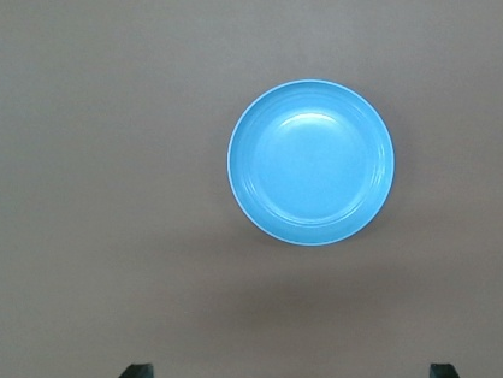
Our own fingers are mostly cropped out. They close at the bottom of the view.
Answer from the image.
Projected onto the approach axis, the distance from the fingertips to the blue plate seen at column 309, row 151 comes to 411mm.
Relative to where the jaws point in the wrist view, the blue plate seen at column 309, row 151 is 83mm up.
